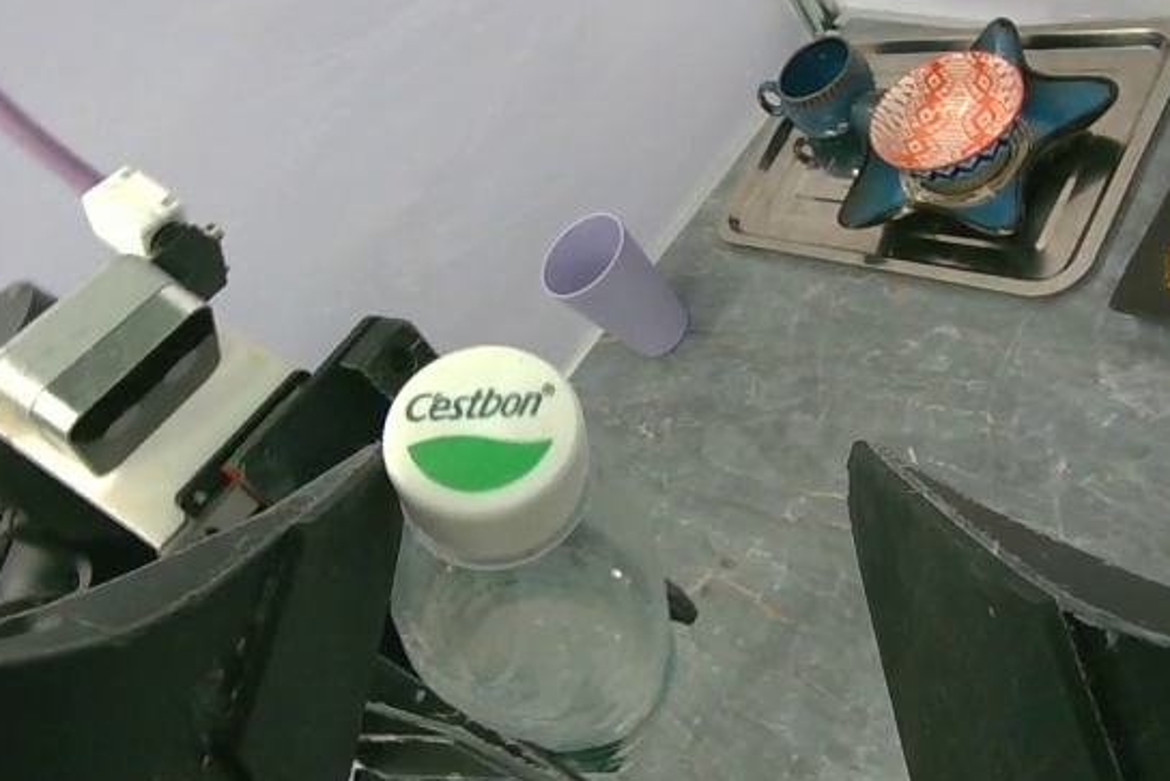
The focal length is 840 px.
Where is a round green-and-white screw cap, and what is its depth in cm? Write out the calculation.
Position in the image: (487, 450)
Edge pixels: (486, 347), (486, 564)
Span in pixels = 564 − 347 = 217 px
True span ≈ 3.5 cm
Distance from the camera = focal length × true span ÷ span in pixels = 840 × 3.5 ÷ 217 = 13.5 cm
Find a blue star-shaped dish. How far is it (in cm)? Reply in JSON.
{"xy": [1063, 102], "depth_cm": 62.4}
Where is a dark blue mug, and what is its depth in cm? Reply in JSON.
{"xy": [816, 84], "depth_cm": 79.5}
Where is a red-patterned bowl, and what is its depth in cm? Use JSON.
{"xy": [945, 112], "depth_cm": 68.8}
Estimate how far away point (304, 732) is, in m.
0.101
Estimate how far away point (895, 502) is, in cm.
12.0
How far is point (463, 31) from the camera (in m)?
0.731
